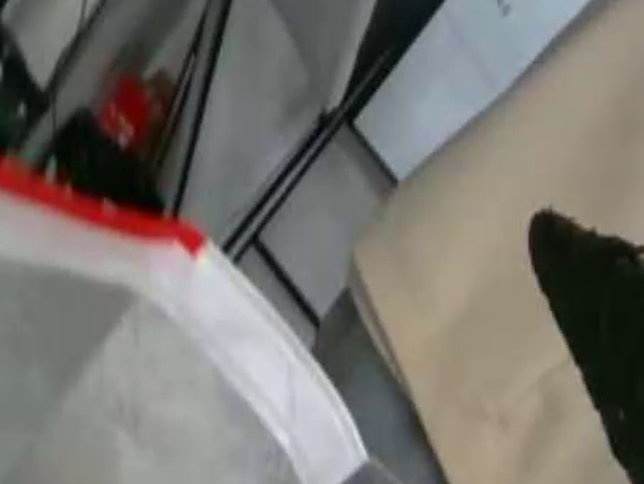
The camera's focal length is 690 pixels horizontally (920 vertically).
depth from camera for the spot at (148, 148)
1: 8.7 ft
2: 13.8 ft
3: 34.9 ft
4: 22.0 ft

1

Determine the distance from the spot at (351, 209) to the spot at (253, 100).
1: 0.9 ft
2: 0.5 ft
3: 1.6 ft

3

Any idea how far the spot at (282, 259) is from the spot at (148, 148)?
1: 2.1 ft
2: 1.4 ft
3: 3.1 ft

1

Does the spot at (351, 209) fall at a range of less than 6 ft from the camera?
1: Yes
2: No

2

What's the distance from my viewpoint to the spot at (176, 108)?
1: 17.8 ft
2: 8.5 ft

2

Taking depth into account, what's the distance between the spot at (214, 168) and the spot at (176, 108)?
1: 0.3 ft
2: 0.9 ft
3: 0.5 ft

2

